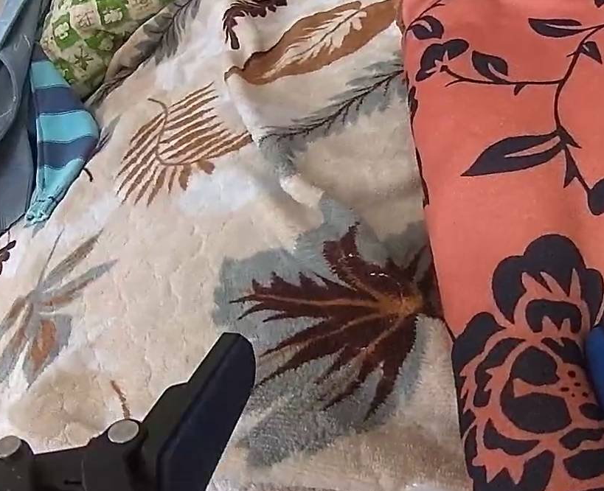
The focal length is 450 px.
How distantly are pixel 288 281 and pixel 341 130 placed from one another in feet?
0.337

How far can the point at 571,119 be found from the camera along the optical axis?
0.415 feet

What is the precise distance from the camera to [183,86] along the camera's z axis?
1.419ft

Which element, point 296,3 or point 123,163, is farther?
point 296,3

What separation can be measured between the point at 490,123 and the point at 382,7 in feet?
0.846

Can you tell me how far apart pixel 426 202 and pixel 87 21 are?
50.6 cm

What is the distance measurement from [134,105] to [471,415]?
459 millimetres

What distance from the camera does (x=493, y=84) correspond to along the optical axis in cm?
15.4

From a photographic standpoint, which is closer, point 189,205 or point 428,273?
point 428,273

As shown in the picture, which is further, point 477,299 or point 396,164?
point 396,164

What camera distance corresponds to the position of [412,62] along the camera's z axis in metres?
0.191

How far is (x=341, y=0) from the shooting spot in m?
0.399

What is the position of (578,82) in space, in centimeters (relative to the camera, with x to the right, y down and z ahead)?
(9.8, -6.0, 13.3)

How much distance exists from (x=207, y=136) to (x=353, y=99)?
0.123m

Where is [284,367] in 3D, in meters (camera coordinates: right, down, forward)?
(-0.009, 0.050, 0.182)

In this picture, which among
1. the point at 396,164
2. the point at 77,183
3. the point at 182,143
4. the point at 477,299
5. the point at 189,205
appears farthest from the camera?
the point at 77,183

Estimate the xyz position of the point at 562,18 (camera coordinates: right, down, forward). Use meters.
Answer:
(0.114, -0.104, 0.161)

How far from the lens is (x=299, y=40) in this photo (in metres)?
0.368

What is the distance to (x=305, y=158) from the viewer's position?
0.243 m

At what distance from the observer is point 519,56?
157mm

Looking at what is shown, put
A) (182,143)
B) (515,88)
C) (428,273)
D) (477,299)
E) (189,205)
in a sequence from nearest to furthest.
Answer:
(477,299) → (515,88) → (428,273) → (189,205) → (182,143)

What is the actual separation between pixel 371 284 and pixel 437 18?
5.23 inches

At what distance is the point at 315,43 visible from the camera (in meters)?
0.355
